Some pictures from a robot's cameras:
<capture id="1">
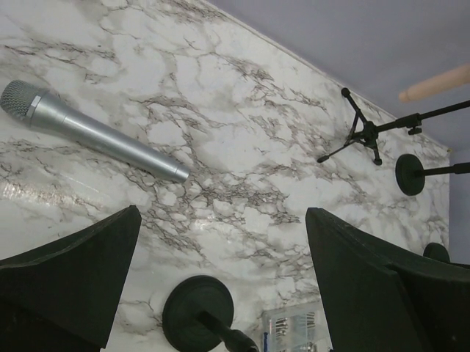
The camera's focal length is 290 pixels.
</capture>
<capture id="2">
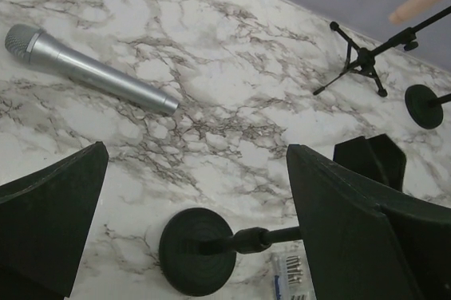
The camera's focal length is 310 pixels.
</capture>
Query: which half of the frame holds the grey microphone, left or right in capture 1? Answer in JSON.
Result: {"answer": "left"}
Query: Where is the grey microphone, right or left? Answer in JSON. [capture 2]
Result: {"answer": "left"}
